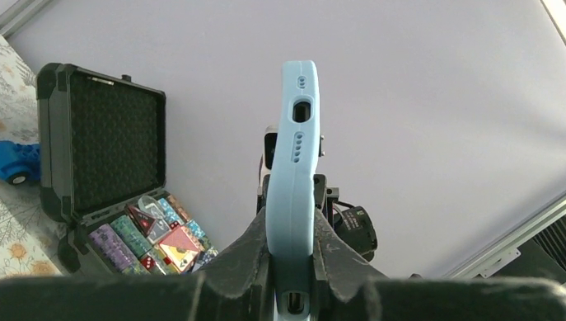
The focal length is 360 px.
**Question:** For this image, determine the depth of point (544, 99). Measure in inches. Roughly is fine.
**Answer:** Around 30 inches

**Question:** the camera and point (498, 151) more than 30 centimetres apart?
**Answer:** Yes

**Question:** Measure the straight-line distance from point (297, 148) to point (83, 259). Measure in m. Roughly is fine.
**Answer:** Around 0.49 metres

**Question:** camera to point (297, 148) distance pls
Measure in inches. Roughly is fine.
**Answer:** Around 4 inches

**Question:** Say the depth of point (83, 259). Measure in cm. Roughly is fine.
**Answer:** Around 48 centimetres

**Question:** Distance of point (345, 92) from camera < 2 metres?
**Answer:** Yes

